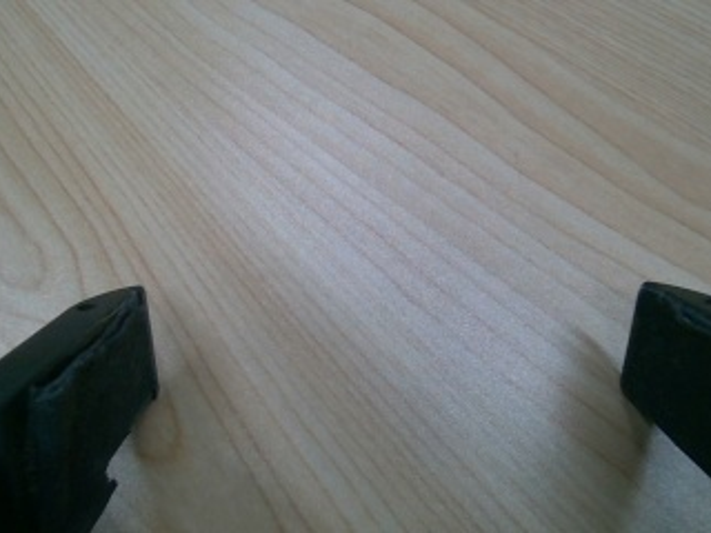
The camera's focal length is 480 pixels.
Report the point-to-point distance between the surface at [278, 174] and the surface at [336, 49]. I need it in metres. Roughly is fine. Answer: about 0.05 m
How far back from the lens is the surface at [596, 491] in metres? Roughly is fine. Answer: about 0.09 m
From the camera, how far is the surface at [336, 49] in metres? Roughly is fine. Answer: about 0.14 m
